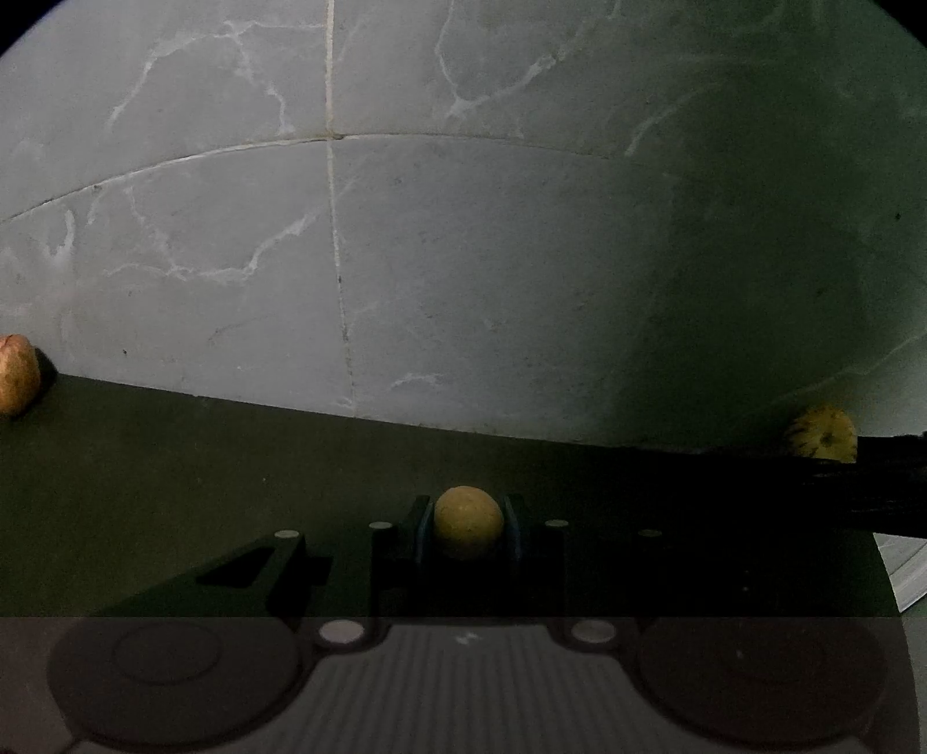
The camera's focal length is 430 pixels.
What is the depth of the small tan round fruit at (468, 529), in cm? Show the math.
Real span ≈ 2.5 cm
Edge pixels: (468, 486), (468, 559)
Span in pixels = 559 − 486 = 73 px
Distance from the camera = focal length × real span ÷ span in pixels = 430 × 2.5 ÷ 73 = 14.7 cm
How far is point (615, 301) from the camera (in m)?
0.173
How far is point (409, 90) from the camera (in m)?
0.123
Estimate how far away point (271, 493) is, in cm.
18.5
